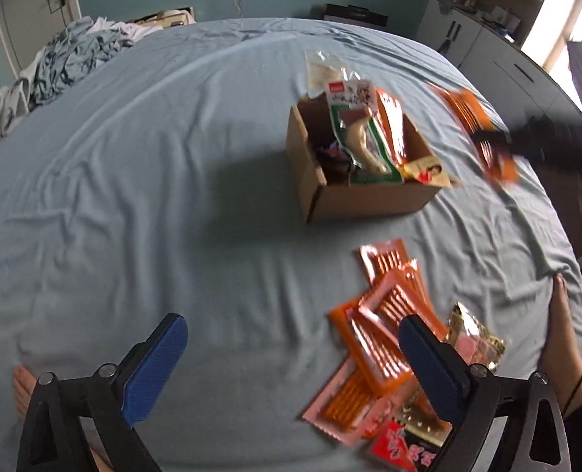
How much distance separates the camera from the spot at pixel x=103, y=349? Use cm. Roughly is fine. 21 cm from the camera.
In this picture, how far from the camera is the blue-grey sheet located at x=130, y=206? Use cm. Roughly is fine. That's 29 cm.
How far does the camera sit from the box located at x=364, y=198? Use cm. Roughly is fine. Roughly 28 cm.
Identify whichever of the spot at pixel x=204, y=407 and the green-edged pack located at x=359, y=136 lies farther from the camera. It would be the green-edged pack located at x=359, y=136.
